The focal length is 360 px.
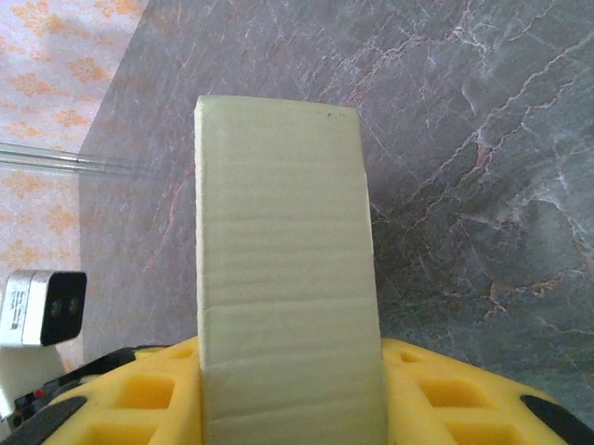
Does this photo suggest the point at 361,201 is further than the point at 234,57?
No

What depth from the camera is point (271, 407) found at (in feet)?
0.24

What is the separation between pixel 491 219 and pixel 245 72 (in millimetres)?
201

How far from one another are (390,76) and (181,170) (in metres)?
0.23

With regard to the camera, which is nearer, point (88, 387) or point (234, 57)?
point (88, 387)

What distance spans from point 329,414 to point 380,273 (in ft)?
0.32

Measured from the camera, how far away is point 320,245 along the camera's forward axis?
3.21 inches

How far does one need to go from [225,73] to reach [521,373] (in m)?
0.27

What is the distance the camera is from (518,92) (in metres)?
0.13

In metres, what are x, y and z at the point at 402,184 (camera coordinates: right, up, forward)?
(0.045, 0.016, 0.160)

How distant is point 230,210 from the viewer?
78 millimetres

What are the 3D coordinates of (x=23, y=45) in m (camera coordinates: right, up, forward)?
(-0.363, 0.228, 0.472)

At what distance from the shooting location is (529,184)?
122mm

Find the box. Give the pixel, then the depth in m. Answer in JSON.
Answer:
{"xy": [283, 251], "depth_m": 0.079}

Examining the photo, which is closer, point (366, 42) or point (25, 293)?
point (366, 42)

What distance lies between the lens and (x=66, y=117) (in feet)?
2.05

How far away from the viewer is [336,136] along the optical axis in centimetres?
8.7

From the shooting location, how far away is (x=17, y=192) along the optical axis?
0.68 meters
